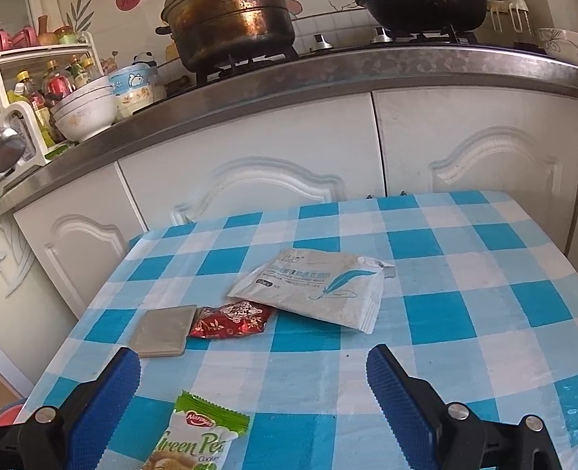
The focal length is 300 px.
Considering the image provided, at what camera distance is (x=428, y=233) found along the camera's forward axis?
333 mm

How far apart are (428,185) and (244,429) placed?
0.408m

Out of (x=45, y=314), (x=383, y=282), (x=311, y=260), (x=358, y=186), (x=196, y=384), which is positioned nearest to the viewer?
(x=196, y=384)

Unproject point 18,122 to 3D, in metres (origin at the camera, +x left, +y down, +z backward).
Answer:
(0.539, -0.256, -0.406)

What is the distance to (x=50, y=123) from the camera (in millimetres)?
490

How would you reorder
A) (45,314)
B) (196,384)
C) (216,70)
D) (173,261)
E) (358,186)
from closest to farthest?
(196,384) < (173,261) < (358,186) < (216,70) < (45,314)

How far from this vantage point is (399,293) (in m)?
0.260

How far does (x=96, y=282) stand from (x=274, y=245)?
0.495m

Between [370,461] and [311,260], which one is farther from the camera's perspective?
[311,260]

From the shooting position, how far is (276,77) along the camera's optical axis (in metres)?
0.346

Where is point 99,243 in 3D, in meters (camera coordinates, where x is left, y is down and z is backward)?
(0.390, 0.010, -0.540)

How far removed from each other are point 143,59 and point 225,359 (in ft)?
3.274

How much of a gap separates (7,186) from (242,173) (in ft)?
1.900

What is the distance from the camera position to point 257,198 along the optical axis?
46.4 centimetres

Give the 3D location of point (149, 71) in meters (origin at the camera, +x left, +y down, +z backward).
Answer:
(0.326, -0.416, -0.613)

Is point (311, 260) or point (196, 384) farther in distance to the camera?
point (311, 260)

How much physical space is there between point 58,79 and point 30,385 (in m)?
0.800

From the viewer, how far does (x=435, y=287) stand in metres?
0.256

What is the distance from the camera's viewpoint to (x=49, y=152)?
0.448 m

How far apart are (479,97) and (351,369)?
1.325 ft

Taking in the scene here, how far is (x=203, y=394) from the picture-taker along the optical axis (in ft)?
0.666

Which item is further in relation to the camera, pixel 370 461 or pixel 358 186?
pixel 358 186

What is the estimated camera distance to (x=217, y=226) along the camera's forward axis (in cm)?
46.0
